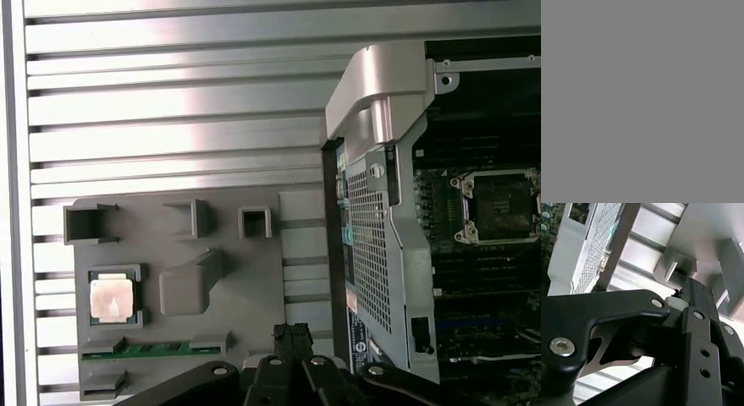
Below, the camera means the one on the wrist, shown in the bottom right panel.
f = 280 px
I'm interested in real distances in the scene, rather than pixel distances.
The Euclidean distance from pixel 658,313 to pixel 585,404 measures 5.2 cm.
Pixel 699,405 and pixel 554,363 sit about 3.7 cm from each other.
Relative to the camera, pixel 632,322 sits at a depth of 10.2 cm.
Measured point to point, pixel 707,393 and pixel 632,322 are 4.0 cm apart.
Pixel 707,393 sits 7.3 cm from the camera.
